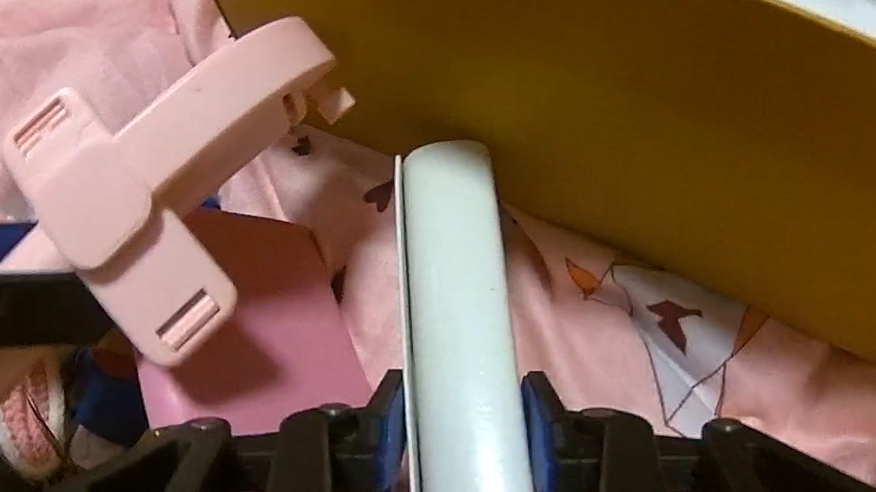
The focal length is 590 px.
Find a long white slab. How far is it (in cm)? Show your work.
Pixel: (455, 306)
Opposite edges: (403, 346), (512, 337)
Apparent span = √((512 - 403)² + (346 - 337)²) = 109 px
True span ≈ 2.6 cm
Depth = focal length × true span / apparent span = 590 × 2.6 / 109 = 14.1 cm
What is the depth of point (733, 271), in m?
0.165
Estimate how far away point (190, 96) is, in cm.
12.9
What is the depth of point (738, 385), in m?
0.176
